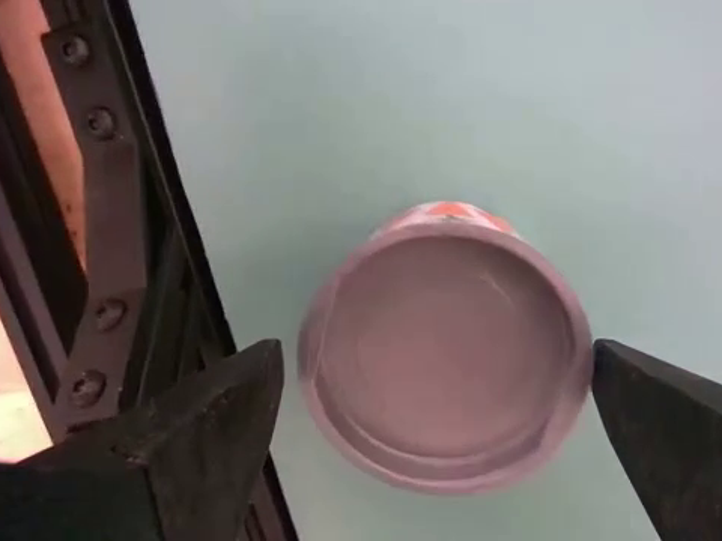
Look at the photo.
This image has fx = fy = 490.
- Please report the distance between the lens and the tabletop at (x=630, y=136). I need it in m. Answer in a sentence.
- The depth is 0.138 m.
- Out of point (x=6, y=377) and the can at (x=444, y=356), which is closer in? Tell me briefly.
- The can at (x=444, y=356).
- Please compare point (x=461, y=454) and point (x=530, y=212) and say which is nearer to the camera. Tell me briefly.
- point (x=461, y=454)
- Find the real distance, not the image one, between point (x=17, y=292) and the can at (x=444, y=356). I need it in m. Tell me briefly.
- Just about 0.137 m.
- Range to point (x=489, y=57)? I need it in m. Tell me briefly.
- Depth: 0.139 m.
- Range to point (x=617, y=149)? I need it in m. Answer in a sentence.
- Its depth is about 0.140 m.
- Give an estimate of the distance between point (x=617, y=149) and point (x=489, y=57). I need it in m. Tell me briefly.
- Close to 0.047 m.
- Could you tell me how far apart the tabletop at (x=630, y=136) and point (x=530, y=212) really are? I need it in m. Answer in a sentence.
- My estimate is 0.036 m.
